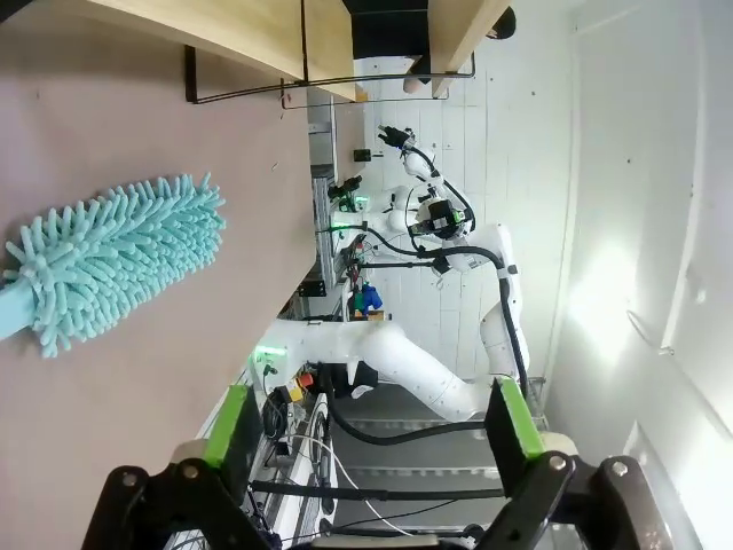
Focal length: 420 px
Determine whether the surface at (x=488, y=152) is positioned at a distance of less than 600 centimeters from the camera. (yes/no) yes
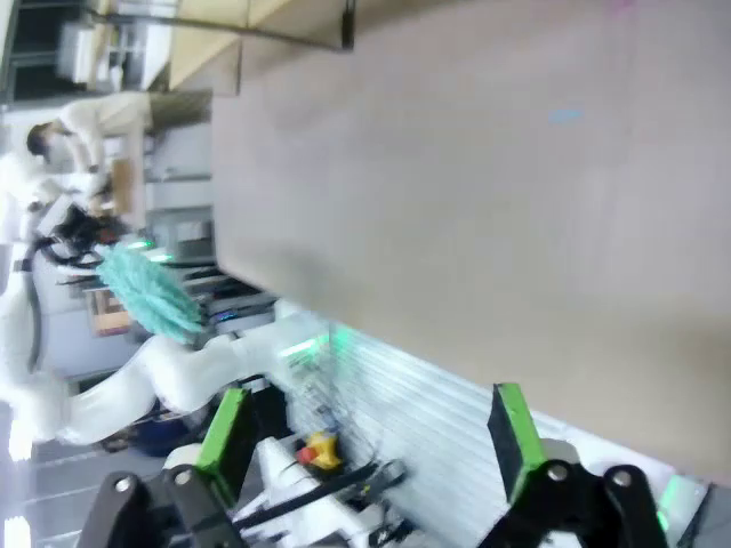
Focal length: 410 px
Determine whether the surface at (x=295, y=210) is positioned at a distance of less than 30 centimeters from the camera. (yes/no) no
